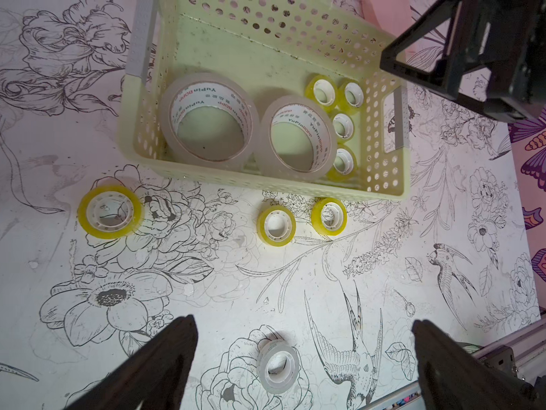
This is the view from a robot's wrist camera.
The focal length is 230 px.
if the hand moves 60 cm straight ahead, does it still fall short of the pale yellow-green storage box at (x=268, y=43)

no

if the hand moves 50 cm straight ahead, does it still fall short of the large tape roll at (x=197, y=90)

no

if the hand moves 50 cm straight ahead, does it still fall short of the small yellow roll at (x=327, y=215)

no

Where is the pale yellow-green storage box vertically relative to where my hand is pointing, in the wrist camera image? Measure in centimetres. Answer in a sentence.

In the end effector frame, the vertical misalignment between the approach axis and the pale yellow-green storage box is 12.6 cm up.

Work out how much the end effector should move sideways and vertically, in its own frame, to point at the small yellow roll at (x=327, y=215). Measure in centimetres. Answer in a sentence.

To line the gripper up with the small yellow roll at (x=327, y=215) in its own frame, it should move 3.2 cm to the right and 7.7 cm down.

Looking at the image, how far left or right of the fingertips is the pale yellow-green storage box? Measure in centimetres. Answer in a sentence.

The left/right displacement of the pale yellow-green storage box relative to the tool tip is 5.0 cm to the left.

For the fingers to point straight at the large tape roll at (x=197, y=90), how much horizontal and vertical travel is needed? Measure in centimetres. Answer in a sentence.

To point right at the large tape roll at (x=197, y=90), I need to shift 11.3 cm to the left and 7.6 cm up.

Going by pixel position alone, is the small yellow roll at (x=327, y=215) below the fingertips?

No.

